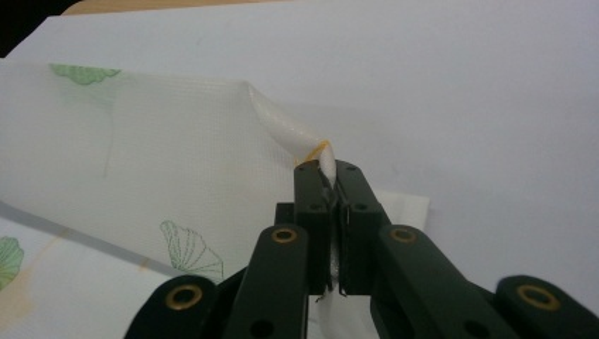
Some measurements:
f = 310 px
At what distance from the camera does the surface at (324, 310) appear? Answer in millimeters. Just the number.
103
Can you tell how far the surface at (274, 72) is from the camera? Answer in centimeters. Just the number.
21.5
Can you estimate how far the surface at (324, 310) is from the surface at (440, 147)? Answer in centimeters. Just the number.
9.7
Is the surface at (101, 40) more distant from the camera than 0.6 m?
No.
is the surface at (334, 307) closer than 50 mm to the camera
No.
